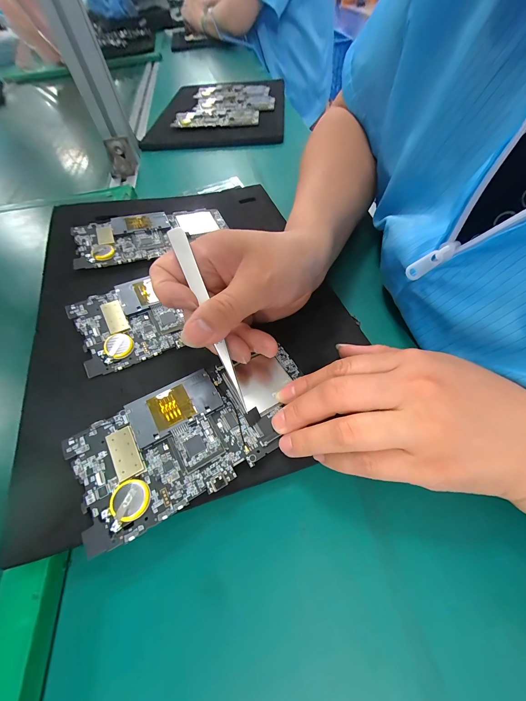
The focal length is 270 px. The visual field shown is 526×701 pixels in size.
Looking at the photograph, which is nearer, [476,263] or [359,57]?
[476,263]

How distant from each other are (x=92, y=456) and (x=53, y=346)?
0.329ft

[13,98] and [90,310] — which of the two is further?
[13,98]

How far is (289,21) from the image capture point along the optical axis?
0.745m

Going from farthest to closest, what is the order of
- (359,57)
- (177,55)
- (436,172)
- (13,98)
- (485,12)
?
(177,55) > (13,98) > (359,57) > (436,172) > (485,12)

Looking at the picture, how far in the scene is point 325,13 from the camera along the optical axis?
2.579 ft

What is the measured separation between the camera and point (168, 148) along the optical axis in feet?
1.508

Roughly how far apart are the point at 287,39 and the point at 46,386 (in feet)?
3.634

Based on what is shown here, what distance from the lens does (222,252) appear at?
169mm

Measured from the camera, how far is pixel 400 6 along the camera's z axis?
0.197m

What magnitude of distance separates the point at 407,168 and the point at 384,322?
12.1 centimetres

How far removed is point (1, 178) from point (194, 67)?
32.35 inches

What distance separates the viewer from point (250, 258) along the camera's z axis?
0.169m

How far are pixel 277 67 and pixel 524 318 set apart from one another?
106.6 centimetres

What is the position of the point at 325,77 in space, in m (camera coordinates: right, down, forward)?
(0.213, -0.935, 0.933)

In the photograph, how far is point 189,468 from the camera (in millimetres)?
163

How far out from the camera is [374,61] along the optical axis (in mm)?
228

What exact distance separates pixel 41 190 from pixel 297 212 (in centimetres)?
140.2

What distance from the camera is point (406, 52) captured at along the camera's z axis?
19.7 cm

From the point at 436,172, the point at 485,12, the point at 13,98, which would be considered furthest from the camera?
the point at 13,98

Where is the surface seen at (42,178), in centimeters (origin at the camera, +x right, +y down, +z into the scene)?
(-84.8, -66.4, 105.1)

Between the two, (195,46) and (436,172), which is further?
(195,46)

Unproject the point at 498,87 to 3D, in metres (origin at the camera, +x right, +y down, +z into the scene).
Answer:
(0.135, -0.151, 0.157)
